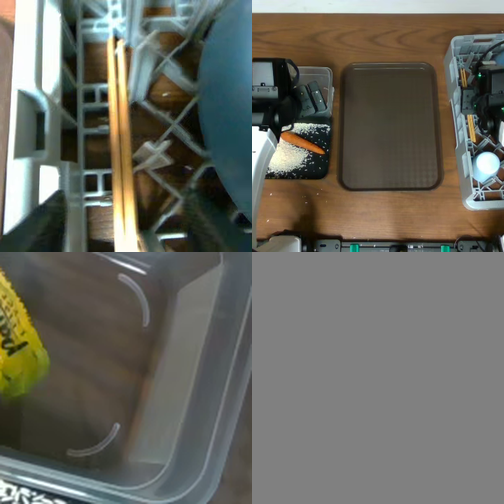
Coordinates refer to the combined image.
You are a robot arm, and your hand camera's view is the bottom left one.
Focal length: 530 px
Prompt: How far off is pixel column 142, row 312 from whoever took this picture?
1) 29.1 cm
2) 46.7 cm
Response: 1)

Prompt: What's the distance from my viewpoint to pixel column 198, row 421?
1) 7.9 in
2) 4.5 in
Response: 1)

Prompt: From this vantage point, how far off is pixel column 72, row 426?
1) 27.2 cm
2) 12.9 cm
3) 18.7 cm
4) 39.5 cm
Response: 1)

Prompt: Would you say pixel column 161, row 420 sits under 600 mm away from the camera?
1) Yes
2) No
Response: 1)

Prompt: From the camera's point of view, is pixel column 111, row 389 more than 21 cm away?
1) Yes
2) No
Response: 1)

